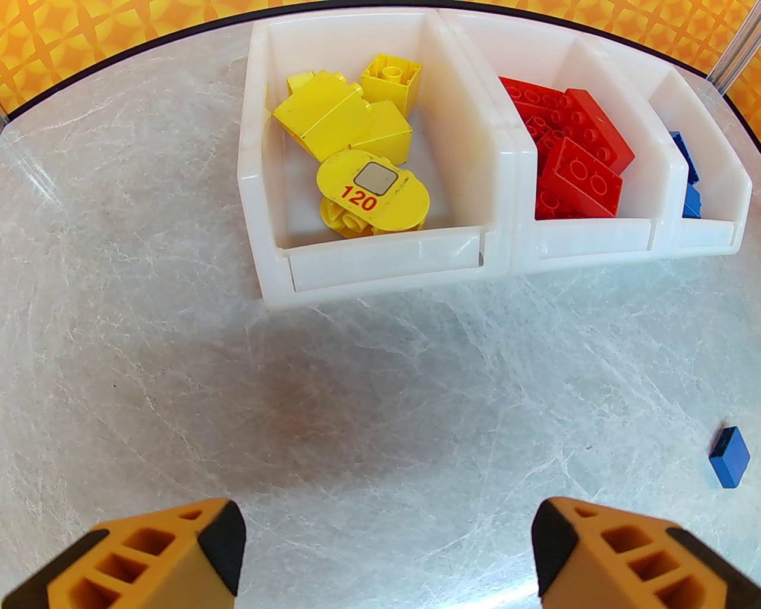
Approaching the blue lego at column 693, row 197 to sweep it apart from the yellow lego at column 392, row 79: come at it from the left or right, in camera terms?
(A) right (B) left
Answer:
(B)
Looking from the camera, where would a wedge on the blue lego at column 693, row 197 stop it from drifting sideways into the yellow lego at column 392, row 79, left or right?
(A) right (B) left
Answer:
(B)
